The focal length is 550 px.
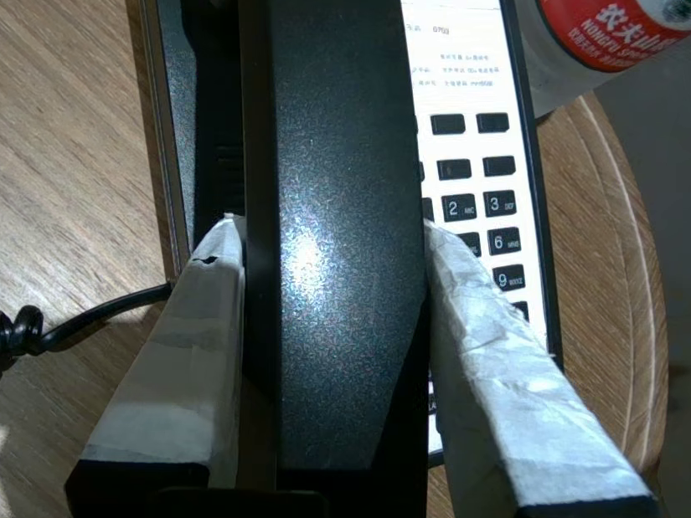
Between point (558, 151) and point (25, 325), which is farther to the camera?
point (558, 151)

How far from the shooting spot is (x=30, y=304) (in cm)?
18.1

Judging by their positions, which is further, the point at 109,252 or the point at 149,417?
the point at 109,252

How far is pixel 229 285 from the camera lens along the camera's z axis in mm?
87

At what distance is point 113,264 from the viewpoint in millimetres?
196

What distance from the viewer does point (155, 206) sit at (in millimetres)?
206

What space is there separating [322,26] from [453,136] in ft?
0.39

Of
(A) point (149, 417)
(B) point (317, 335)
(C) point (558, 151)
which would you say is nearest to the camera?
(A) point (149, 417)

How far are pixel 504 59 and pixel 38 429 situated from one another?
0.22m

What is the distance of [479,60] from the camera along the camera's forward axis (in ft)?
0.71

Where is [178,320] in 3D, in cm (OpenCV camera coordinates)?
(-2.5, 0.9, 7.9)

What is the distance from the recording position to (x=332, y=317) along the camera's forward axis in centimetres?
9.2

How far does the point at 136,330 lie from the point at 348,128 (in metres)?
0.13

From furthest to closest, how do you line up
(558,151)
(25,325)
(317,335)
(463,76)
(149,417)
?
(558,151), (463,76), (25,325), (317,335), (149,417)

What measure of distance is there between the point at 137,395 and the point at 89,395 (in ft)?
0.45

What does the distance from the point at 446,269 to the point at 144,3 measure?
144 mm

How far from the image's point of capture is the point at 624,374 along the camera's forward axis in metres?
0.30

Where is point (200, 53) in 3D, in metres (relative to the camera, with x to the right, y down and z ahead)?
(-0.047, -0.066, 0.170)

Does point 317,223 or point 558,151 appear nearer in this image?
point 317,223

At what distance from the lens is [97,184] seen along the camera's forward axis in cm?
19.9

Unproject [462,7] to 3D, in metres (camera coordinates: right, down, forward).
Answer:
(0.044, -0.096, 0.214)

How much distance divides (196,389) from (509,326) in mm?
46

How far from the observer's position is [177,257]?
17.7 centimetres
